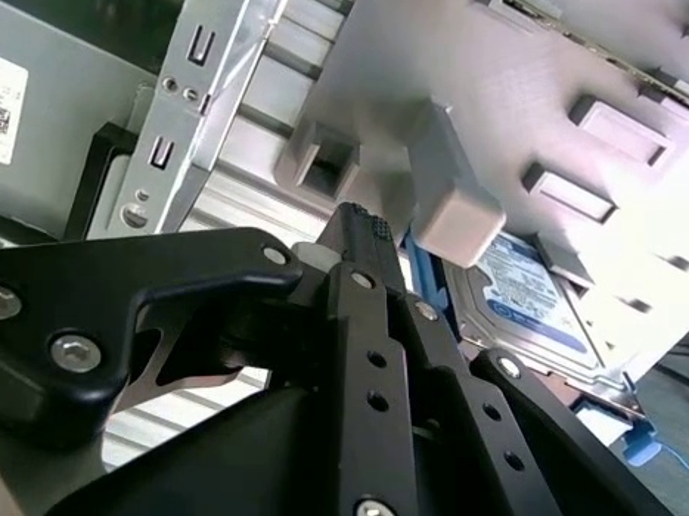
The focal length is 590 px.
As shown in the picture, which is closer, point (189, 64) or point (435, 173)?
point (189, 64)

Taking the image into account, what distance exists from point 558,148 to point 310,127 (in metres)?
0.150

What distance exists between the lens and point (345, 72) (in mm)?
341

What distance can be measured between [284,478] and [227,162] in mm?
321

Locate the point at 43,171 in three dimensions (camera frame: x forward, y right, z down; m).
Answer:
(0.209, -0.111, -0.032)

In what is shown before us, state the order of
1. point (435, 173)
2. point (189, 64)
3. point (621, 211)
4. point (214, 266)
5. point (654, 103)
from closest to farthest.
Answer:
1. point (214, 266)
2. point (189, 64)
3. point (435, 173)
4. point (654, 103)
5. point (621, 211)

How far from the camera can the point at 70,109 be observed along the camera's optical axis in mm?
198

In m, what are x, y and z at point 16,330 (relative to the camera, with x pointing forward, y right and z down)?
(0.069, -0.040, 0.009)

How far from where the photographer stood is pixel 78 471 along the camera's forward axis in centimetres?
6.9

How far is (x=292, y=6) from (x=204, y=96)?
0.173 m

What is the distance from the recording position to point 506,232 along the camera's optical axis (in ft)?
1.274

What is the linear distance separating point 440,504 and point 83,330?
0.175 feet

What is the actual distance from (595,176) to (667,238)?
0.078 metres

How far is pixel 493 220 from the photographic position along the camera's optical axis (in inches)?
9.17

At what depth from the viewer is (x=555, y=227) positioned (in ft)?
1.268

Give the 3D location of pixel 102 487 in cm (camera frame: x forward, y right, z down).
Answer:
(6.1, -2.6, 2.5)

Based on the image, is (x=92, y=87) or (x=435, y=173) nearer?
(x=92, y=87)

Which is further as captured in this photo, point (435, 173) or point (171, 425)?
point (171, 425)

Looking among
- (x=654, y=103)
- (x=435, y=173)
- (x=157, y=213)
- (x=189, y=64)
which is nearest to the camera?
(x=189, y=64)

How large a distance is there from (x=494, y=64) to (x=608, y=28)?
0.202 ft

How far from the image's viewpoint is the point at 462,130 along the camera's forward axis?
1.169 feet

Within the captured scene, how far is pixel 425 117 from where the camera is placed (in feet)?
1.120

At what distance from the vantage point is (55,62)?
0.191 metres
